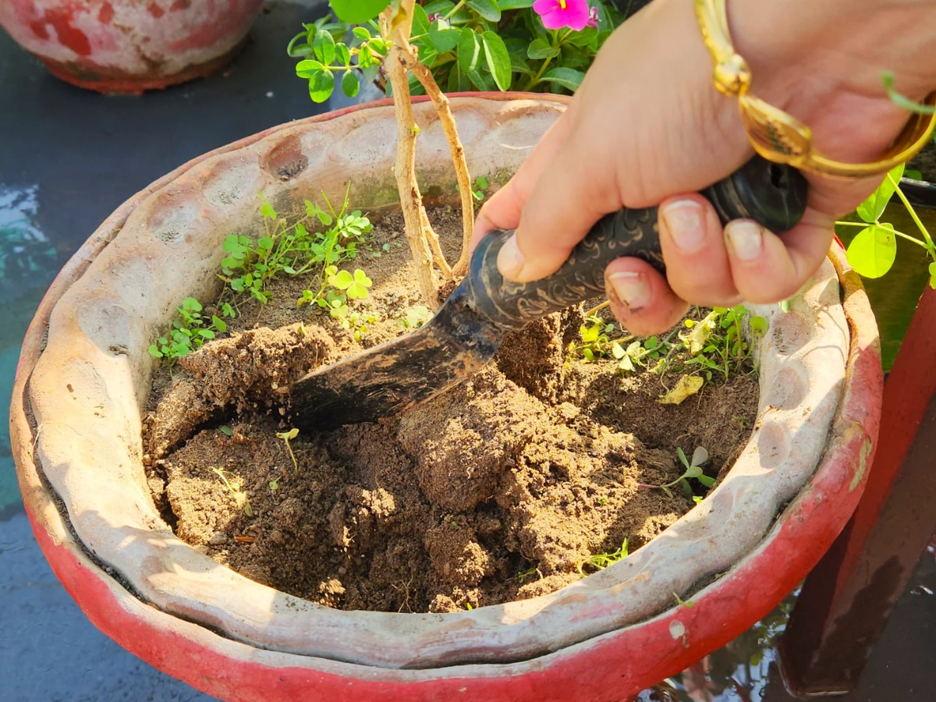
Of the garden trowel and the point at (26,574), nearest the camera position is the garden trowel.
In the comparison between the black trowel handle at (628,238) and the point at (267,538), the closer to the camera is the black trowel handle at (628,238).
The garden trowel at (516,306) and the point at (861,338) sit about 136 mm from each other.
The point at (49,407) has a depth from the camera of 439 mm.
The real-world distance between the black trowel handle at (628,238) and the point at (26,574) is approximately 405 mm.
